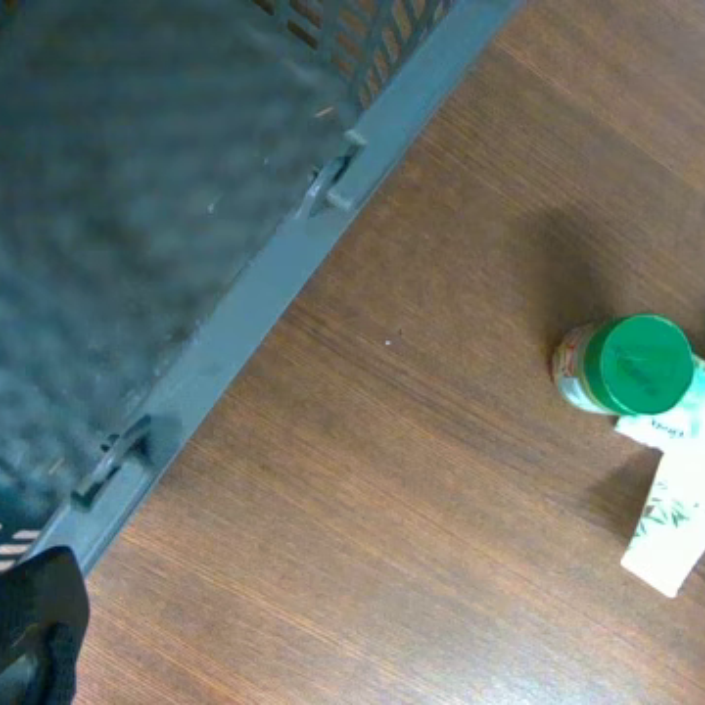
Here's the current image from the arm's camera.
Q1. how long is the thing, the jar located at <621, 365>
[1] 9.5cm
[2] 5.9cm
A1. 1

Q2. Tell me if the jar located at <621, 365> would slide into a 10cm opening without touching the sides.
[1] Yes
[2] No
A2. 1

